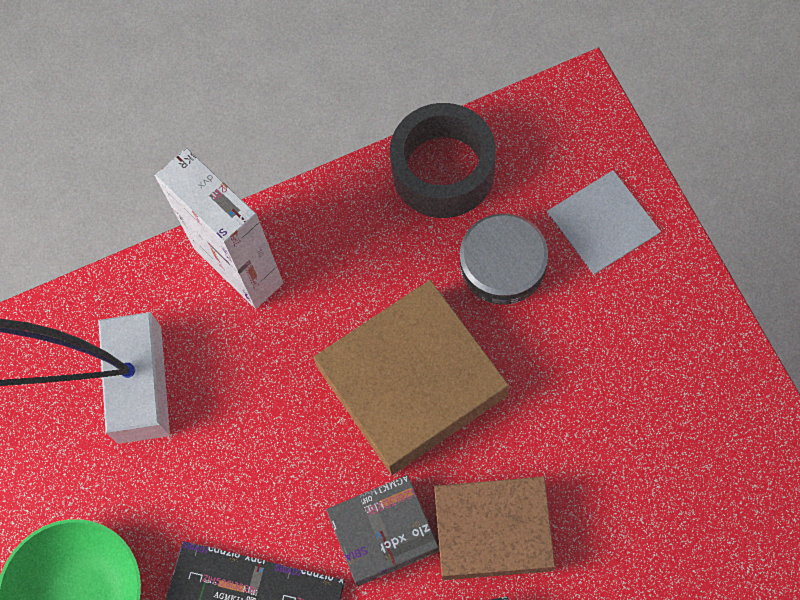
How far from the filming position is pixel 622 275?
1.271 metres

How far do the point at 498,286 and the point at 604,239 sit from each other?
4.96 inches

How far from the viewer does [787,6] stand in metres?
2.343

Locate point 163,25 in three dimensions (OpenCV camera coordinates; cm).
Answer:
(-43.7, -50.7, 239.8)

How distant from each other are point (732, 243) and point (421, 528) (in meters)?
1.198

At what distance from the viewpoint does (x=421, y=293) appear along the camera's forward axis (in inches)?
48.57

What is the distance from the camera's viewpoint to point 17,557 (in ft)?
3.857

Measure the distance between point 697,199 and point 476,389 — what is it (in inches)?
45.12

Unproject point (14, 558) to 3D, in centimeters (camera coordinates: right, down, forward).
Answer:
(-34.8, 23.3, 117.3)

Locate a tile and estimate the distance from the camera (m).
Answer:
[603,222], 1.288 m

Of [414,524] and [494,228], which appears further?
[494,228]

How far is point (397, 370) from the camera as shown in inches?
47.61

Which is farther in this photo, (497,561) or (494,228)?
(494,228)

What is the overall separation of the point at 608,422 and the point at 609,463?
0.039 metres

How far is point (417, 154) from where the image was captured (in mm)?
1327

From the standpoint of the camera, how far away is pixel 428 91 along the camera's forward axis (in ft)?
7.623

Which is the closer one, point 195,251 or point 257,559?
point 257,559

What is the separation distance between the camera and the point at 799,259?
2180mm
